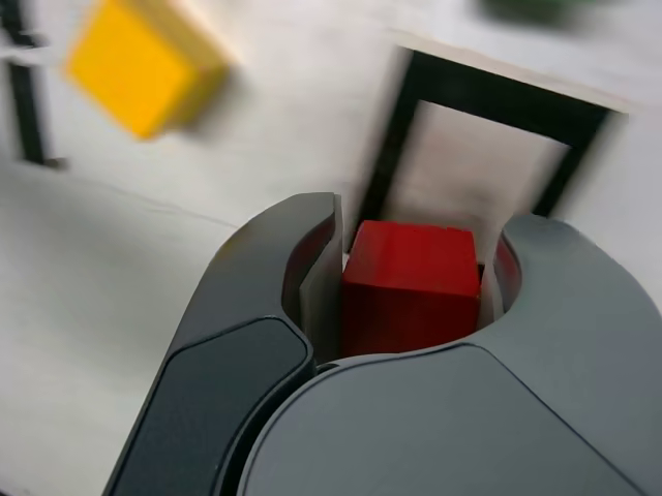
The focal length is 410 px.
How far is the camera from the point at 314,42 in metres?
0.172

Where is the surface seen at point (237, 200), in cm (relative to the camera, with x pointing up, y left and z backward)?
(2.6, 4.9, -21.7)

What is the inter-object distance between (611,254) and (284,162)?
166 millimetres

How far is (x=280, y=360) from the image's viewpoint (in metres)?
0.068

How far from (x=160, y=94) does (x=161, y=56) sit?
0.54 inches

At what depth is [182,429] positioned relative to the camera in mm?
60

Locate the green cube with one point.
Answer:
(533, 9)

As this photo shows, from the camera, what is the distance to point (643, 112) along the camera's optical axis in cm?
16.2

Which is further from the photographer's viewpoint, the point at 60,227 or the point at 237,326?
the point at 60,227

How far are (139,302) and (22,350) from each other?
135mm

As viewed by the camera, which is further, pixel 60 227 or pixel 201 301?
pixel 60 227

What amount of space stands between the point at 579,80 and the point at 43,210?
0.291 m

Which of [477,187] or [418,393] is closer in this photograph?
[418,393]

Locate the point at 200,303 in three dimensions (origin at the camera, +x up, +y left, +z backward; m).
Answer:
(-0.011, 0.026, -0.081)

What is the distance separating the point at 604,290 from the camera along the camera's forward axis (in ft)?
0.235

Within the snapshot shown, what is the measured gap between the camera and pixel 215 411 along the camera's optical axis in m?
0.061

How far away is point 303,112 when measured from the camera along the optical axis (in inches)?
7.40

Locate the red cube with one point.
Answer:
[412,295]

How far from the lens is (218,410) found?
62 millimetres
